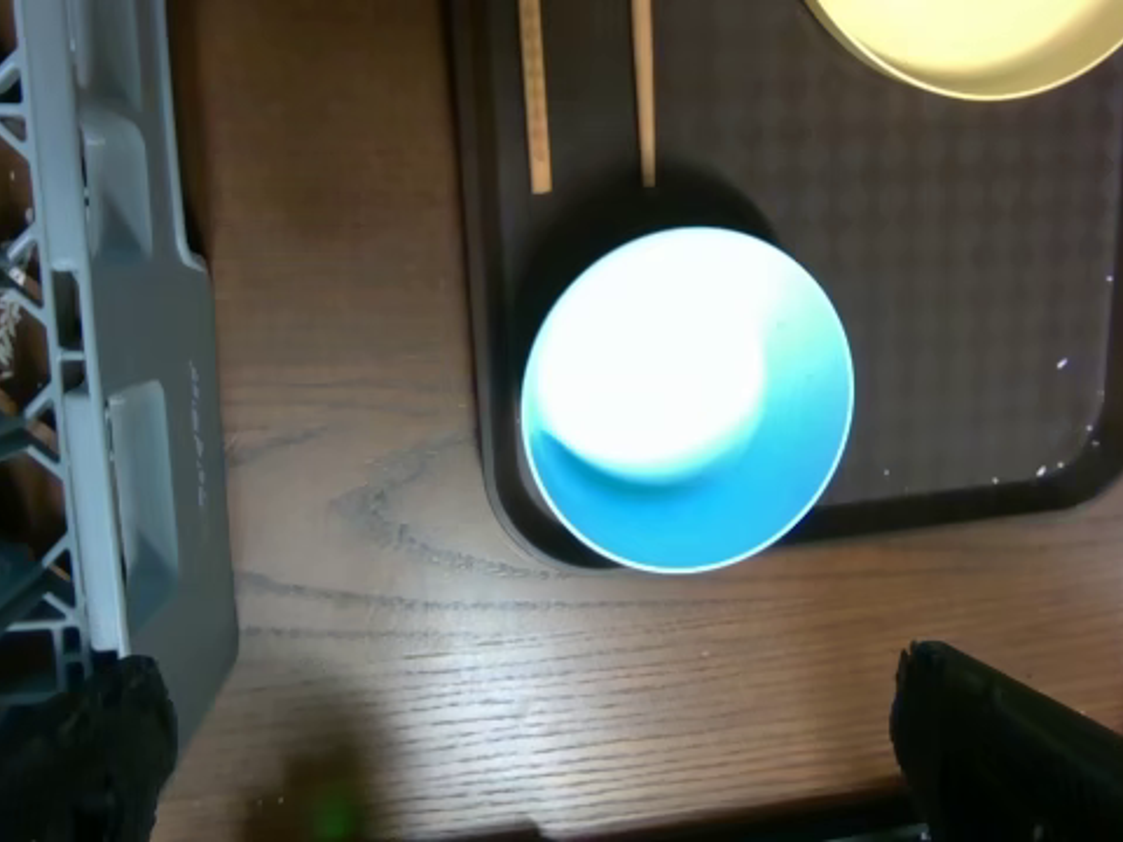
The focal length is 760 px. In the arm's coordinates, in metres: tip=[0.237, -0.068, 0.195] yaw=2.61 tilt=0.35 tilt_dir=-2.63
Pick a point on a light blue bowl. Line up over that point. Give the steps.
Light blue bowl: pixel (684, 525)
Going straight down, the gripper lands at: (418, 430)
Error right in the image: about 0.099 m
Error up in the image: about -0.034 m
Image right, in the arm's axes = (cos(yaw), sin(yaw)) = (cos(2.61), sin(2.61)) = (-0.862, 0.507)
Image up, in the arm's axes = (-sin(yaw), cos(yaw)) = (-0.507, -0.862)
Move = error right * image right + error up * image up = 0.099 * (-0.862, 0.507) + (-0.034) * (-0.507, -0.862) = (-0.068, 0.080) m
Target = tip + move = (0.237, -0.068) + (-0.068, 0.080) = (0.169, 0.012) m
Distance to move = sqrt((-0.068)^2 + 0.080^2) = 0.105 m
Lined up to begin with (within 0.02 m)? 0.105 >= 0.02, so no
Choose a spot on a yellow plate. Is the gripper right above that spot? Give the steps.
Yellow plate: pixel (969, 47)
Going straight down, the gripper lands at: (418, 430)
Error right in the image: about 0.219 m
Error up in the image: about 0.152 m
Image right, in the arm's axes = (cos(yaw), sin(yaw)) = (cos(2.61), sin(2.61)) = (-0.862, 0.507)
Image up, in the arm's axes = (-sin(yaw), cos(yaw)) = (-0.507, -0.862)
Move = error right * image right + error up * image up = 0.219 * (-0.862, 0.507) + 0.152 * (-0.507, -0.862) = (-0.266, -0.020) m
Target = tip + move = (0.237, -0.068) + (-0.266, -0.020) = (-0.029, -0.088) m
Distance to move = sqrt((-0.266)^2 + (-0.020)^2) = 0.267 m
Lined up (within 0.02 m)? 0.267 >= 0.02, so no
